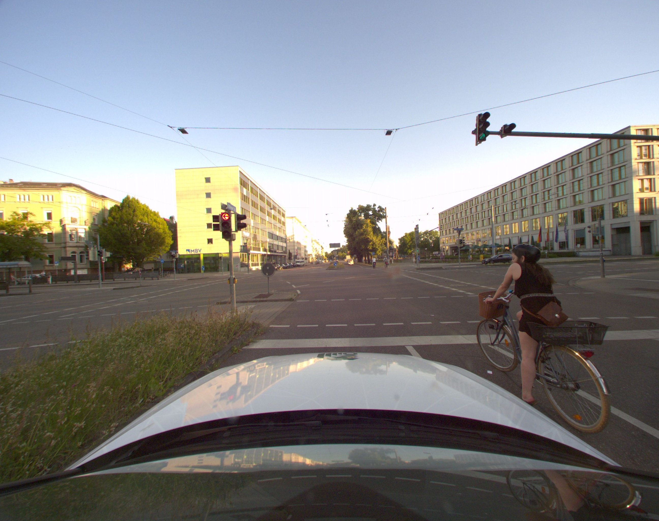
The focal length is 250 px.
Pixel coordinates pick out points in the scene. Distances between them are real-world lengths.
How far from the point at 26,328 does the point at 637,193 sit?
74180 millimetres

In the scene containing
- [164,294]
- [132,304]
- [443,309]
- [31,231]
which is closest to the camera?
[443,309]

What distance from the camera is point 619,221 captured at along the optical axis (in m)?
46.2

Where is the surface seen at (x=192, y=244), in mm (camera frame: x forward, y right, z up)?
(53612, -30830, 3114)

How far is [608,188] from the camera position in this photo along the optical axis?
4779cm

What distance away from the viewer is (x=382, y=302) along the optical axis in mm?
9029

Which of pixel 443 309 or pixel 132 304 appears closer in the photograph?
pixel 443 309

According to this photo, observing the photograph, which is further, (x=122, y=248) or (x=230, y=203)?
(x=122, y=248)

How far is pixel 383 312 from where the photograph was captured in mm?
7323

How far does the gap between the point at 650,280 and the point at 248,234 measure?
59.2 meters

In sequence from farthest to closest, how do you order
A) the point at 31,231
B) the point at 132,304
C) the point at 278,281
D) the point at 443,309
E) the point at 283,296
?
the point at 31,231 > the point at 278,281 > the point at 132,304 > the point at 283,296 > the point at 443,309

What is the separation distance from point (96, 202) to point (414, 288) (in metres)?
65.0

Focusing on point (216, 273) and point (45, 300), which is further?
point (216, 273)

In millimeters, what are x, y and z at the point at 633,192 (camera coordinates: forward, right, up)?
(43826, 53225, 11593)

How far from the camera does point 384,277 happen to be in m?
19.0

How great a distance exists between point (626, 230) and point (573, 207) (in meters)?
10.1

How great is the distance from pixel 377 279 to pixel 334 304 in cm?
983

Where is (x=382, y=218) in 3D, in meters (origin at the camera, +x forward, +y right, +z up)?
(67.12, 13.16, 10.83)

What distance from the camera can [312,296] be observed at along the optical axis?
10924 mm

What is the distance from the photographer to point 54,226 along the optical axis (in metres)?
43.8

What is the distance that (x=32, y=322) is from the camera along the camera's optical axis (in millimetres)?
8647

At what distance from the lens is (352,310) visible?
7.63 metres

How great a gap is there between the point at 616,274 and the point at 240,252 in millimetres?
47082
